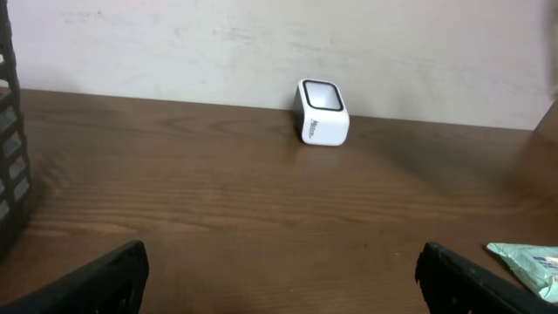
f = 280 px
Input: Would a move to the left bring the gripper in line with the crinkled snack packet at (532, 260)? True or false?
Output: false
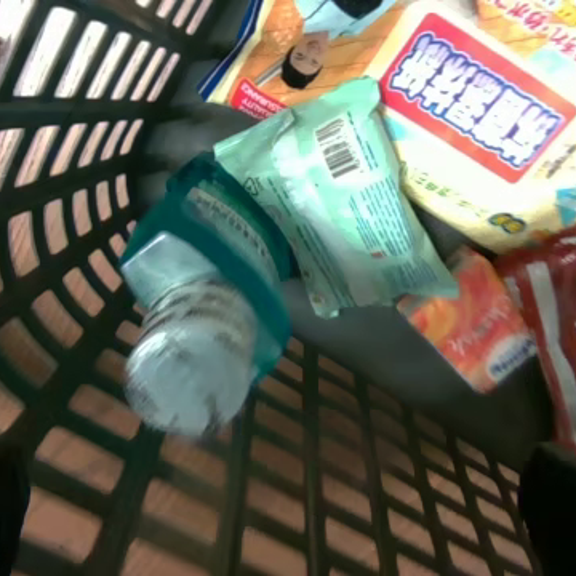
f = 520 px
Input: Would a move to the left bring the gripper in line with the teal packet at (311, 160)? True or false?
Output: false
